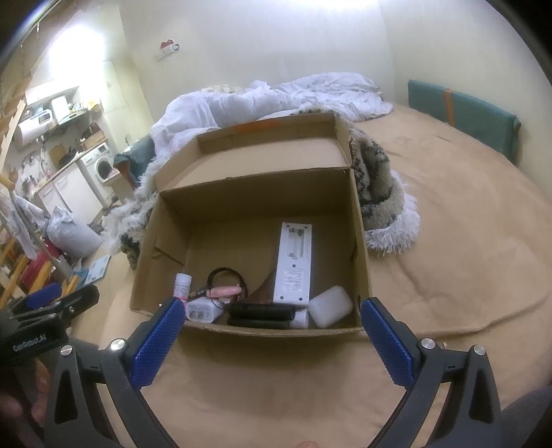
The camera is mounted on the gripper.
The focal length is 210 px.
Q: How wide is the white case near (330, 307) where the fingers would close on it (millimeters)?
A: 55mm.
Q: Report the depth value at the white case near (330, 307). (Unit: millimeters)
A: 251mm.
